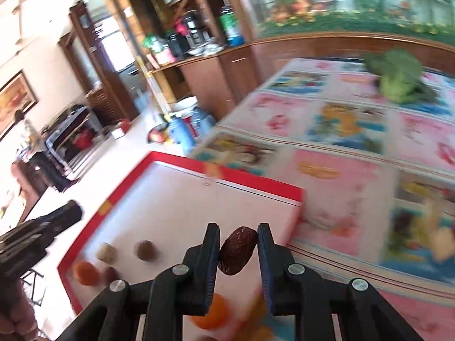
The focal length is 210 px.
<question>I need the width of the dark red date. Give it in inches.</question>
<answer>0.7 inches</answer>
<question>Depth-wise, which is further back, the dark red date or the brown ball?</question>
<answer>the brown ball</answer>
